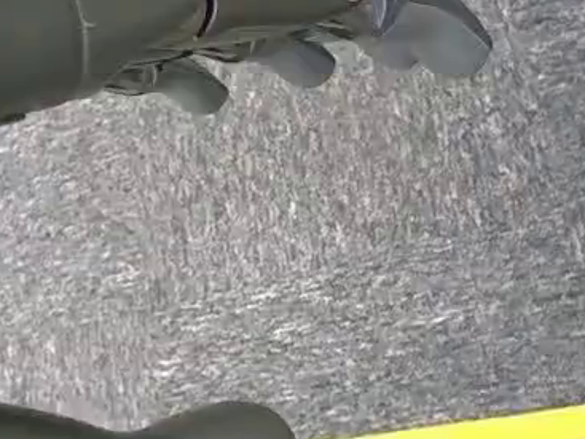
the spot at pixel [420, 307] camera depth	67 cm
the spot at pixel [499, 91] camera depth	67 cm
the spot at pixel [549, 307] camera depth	61 cm
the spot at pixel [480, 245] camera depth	65 cm
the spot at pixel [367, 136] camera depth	72 cm
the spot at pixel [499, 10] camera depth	68 cm
